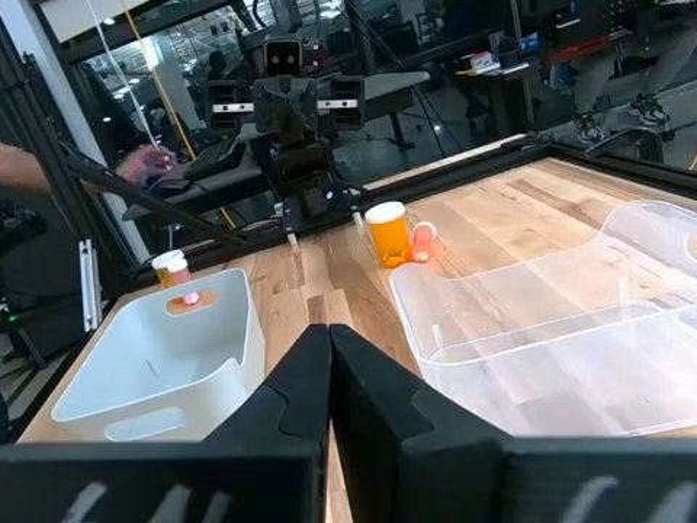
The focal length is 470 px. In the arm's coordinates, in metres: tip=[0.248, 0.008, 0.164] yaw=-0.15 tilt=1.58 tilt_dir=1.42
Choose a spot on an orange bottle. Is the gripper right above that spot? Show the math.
Orange bottle: pixel (389, 231)
Going straight down, the gripper lands: below the image
Gap right in the image ≈ 0.067 m
Gap up in the image ≈ 0.422 m
Image right, in the arm's axes = (cos(yaw), sin(yaw)) = (cos(-0.15), sin(-0.15)) = (0.989, -0.149)
Image up, in the arm's axes = (-sin(yaw), cos(yaw)) = (0.149, 0.989)
Move = gap right · image right + gap up · image up = 0.067 · (0.989, -0.149) + 0.422 · (0.149, 0.989) = (0.129, 0.407) m
Target = tip + move = (0.248, 0.008) + (0.129, 0.407) = (0.377, 0.415) m
Length of the move = √(0.129² + 0.407²) = 0.427 m
Lined up (within 0.02 m)? 0.427 ≥ 0.02, so no
